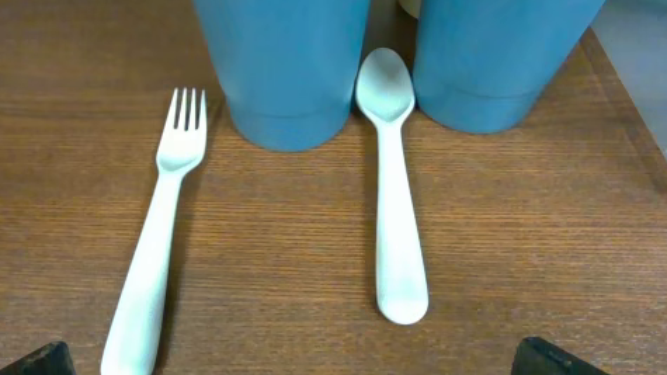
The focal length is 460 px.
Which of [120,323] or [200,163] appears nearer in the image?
[120,323]

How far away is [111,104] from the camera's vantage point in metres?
0.266

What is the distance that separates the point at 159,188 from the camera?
0.223 m

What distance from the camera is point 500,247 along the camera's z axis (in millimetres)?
221

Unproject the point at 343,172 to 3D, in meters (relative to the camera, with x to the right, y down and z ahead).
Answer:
(0.005, -0.008, 0.243)

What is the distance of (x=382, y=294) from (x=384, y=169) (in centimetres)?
6.6

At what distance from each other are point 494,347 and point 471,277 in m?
0.032

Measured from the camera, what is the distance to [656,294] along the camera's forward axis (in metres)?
0.211

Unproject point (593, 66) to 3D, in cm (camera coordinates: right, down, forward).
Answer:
(15.7, -7.3, 29.0)

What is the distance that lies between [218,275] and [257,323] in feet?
0.098

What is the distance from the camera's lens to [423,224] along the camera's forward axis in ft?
0.746

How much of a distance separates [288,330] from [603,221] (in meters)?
0.161

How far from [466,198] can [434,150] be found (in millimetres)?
33

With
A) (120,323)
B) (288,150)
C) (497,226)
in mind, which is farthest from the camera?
(288,150)

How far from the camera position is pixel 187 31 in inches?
11.97

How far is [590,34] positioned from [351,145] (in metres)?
0.180

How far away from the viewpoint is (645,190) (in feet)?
0.793

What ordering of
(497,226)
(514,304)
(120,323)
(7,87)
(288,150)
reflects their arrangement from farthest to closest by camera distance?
(7,87)
(288,150)
(497,226)
(514,304)
(120,323)

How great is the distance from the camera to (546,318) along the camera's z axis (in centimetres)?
20.3

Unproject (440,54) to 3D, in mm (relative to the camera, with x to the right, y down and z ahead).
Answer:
(52, -65, 229)

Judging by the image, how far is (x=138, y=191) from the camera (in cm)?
23.3

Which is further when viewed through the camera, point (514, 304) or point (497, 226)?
point (497, 226)

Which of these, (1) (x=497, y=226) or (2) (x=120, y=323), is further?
(1) (x=497, y=226)
